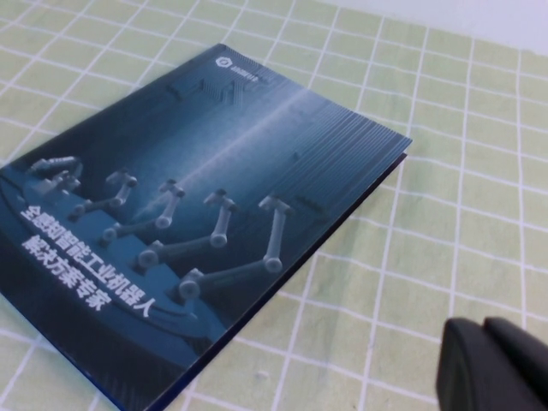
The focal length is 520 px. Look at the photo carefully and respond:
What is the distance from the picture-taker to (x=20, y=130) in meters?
0.409

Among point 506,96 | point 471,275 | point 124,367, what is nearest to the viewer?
point 124,367

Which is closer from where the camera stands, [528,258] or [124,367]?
[124,367]

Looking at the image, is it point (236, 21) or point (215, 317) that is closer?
point (215, 317)

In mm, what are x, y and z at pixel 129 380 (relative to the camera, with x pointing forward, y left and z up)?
(296, 81, -93)

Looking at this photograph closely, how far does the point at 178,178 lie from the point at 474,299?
0.744 ft

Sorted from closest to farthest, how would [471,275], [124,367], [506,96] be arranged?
[124,367], [471,275], [506,96]

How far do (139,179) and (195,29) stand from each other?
0.203 m

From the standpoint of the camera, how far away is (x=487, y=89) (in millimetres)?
498

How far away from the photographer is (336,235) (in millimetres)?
376

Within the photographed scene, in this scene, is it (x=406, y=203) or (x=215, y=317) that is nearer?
(x=215, y=317)

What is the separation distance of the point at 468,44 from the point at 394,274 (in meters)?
0.306

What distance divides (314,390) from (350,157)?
0.635ft

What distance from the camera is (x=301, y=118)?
0.445m

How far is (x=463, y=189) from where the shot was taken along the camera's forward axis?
0.416m

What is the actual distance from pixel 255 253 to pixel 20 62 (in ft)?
0.919

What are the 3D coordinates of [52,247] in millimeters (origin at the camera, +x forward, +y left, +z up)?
(343, 144, -20)

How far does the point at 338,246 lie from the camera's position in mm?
371

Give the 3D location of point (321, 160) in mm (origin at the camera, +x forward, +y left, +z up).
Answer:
(416, -39, 45)

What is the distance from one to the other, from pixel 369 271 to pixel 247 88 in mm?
203

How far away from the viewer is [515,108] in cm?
48.5

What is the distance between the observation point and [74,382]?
0.971ft

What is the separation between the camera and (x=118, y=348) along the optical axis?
30.6 cm
